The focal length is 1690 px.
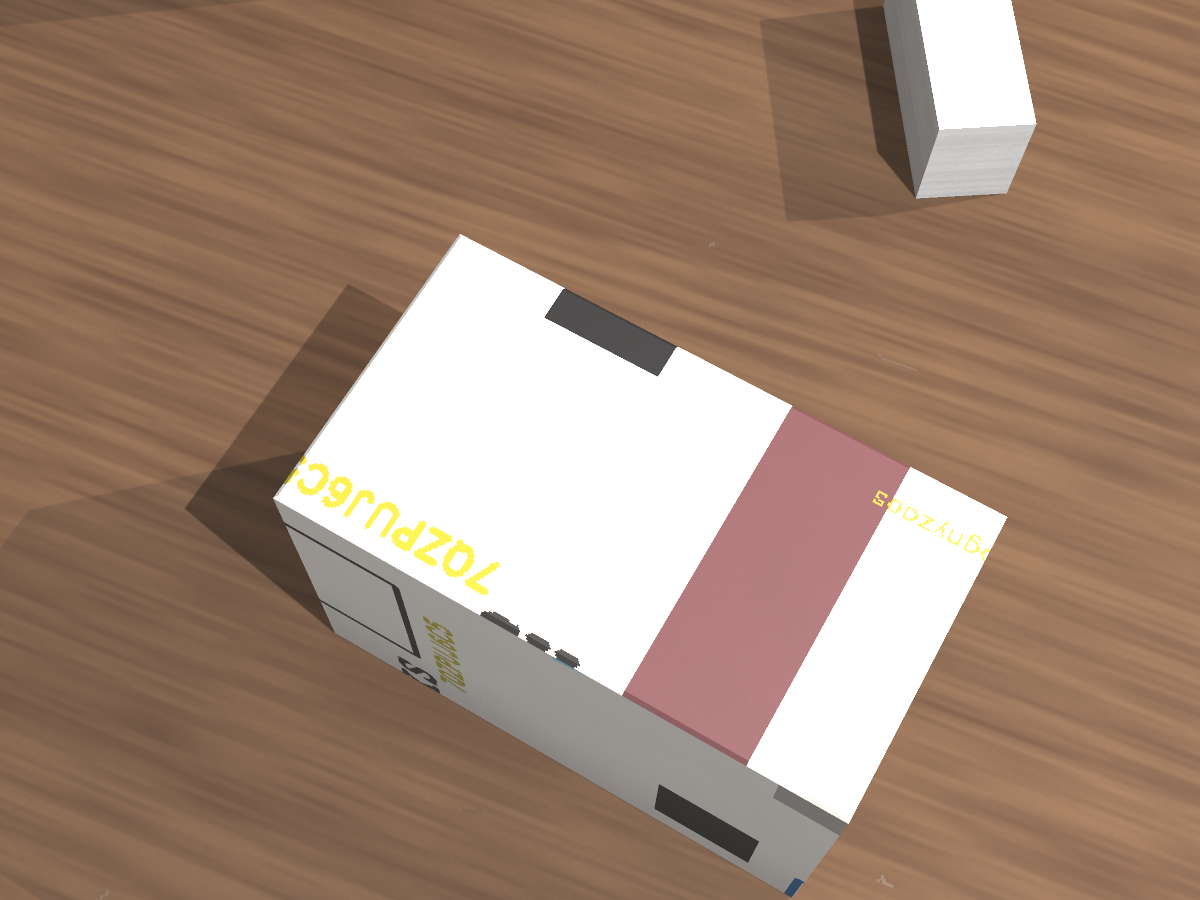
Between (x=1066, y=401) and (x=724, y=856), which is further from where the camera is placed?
(x=1066, y=401)

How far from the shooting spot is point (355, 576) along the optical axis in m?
0.319

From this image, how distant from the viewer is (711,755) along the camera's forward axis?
0.290 metres

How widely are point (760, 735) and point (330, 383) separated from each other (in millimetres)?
162

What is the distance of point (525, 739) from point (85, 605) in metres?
0.104

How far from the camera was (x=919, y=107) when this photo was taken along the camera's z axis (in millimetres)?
413

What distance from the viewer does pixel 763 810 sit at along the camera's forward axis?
30.3 centimetres

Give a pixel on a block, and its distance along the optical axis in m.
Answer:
(960,93), 0.399 m

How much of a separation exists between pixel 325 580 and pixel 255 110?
0.152 meters

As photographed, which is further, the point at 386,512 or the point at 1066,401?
the point at 1066,401

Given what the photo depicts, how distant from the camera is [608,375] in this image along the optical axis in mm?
311

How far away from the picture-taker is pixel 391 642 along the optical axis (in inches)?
13.88

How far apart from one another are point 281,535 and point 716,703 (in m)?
0.138

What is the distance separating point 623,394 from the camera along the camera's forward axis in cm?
30.9

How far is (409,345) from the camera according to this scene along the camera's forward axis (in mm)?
313

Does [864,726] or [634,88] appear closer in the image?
[864,726]

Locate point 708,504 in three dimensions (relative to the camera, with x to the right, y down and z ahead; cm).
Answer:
(1.9, 1.0, 30.1)

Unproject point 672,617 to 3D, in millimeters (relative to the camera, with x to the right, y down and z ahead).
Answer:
(13, 29, 293)
